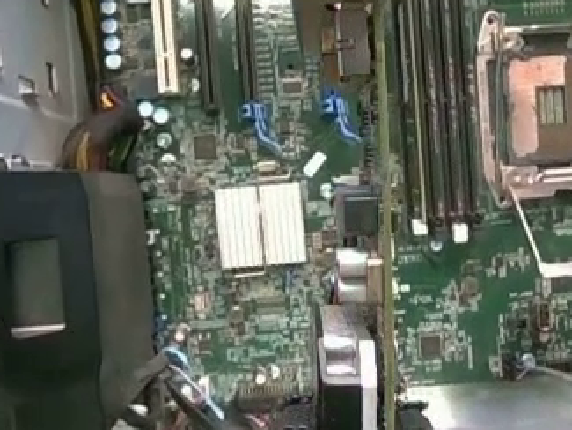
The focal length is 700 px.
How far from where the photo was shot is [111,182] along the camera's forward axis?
0.943ft

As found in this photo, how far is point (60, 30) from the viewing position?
0.323 m

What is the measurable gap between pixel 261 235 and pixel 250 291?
31 millimetres

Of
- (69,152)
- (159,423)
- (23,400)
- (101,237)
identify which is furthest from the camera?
(159,423)

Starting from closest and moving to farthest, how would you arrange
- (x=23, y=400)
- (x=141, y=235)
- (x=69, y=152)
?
(x=23, y=400)
(x=69, y=152)
(x=141, y=235)

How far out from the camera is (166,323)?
14.42 inches

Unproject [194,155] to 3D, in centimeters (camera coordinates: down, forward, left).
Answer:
(-3.1, 36.3, 4.7)

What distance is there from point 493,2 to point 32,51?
230mm

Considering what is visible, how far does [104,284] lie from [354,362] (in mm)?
147

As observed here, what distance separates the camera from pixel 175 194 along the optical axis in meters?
0.364

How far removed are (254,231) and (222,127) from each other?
0.057 m

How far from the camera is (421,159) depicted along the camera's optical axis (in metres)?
0.357

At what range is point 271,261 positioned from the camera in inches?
14.13

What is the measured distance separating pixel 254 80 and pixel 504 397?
8.62 inches

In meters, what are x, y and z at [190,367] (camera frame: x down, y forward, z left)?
(0.080, 0.367, 0.050)

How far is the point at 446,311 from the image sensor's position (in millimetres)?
368

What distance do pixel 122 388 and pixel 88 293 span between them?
0.053 m

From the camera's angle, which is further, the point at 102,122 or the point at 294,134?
the point at 294,134

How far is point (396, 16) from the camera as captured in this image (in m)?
0.359

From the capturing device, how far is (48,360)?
23.4 centimetres

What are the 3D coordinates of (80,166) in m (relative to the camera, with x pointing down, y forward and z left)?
(-0.020, 0.292, 0.086)

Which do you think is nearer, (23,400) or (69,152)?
(23,400)

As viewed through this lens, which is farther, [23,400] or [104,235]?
[104,235]
